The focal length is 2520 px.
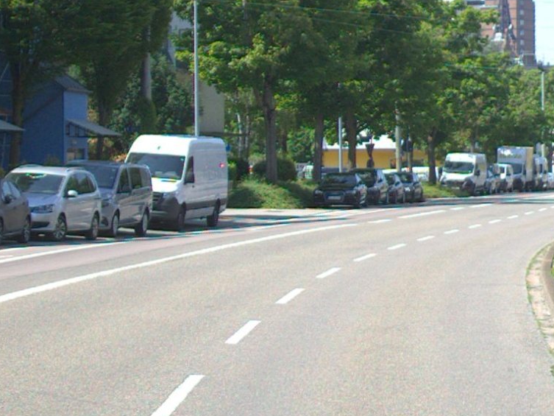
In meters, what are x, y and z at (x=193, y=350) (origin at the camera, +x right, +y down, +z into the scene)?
(-0.66, 1.12, 19.90)

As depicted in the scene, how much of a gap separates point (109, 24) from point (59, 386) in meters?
57.5

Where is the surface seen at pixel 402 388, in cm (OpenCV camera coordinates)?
(85, 122, 1713)

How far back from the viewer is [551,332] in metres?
22.7

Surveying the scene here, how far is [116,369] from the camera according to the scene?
18247 millimetres

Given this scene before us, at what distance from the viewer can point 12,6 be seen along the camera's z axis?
218 feet

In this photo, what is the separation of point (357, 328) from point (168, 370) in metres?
5.03

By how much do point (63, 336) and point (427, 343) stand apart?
10.1ft

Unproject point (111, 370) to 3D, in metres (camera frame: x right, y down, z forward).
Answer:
(-1.19, 1.17, 18.28)

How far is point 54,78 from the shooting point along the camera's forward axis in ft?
249

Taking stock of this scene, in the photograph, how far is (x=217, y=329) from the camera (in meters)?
22.4

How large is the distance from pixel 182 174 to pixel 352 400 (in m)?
55.0

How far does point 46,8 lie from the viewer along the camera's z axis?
73.1 m

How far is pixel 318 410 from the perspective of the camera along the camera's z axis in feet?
51.2

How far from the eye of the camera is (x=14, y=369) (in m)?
18.2

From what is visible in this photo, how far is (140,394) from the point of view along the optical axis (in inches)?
647
